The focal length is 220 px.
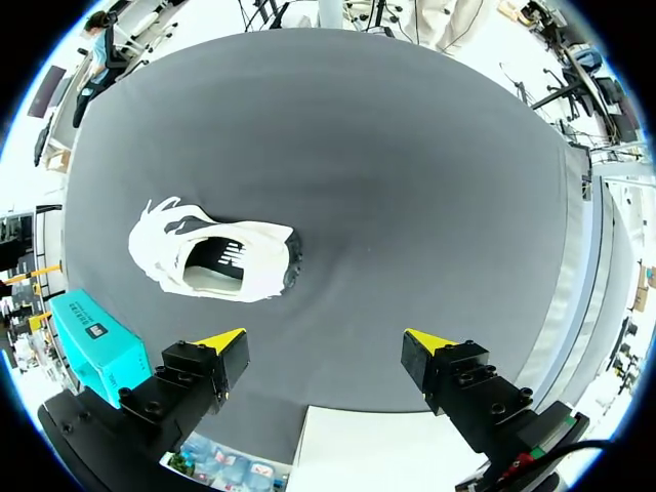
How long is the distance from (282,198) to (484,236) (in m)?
0.301

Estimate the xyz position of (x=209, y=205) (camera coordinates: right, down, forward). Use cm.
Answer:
(-17.0, -6.7, 27.9)

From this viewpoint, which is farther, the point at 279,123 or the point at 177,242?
the point at 279,123

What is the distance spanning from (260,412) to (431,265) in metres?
0.408

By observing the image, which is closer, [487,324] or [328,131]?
[328,131]

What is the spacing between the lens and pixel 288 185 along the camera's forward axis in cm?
27.0

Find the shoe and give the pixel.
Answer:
(209, 262)

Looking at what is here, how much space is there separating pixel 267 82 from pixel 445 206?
1.066 ft

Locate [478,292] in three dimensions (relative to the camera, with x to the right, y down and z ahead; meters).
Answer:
(0.239, 0.065, 0.276)

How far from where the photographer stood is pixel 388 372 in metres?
0.298

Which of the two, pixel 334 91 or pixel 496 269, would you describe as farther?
pixel 496 269

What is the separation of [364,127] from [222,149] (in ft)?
0.672

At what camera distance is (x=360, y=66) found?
241mm

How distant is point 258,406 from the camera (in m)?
0.323

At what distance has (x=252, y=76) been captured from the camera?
24.9 cm

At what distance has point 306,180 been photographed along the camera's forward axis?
0.881 feet

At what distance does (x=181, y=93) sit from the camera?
10.08 inches

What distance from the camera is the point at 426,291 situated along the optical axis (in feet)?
0.917
